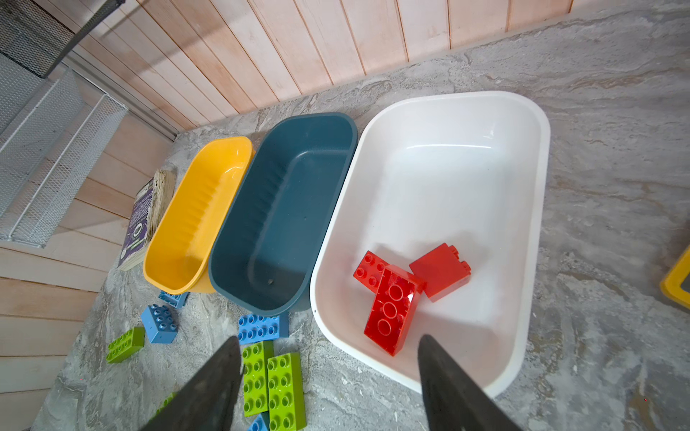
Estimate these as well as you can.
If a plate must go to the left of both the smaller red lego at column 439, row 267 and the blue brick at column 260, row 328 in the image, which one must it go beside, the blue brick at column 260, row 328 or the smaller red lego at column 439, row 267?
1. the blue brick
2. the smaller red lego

1

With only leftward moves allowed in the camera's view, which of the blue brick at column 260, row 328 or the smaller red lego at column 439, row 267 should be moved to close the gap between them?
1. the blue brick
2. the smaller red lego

2

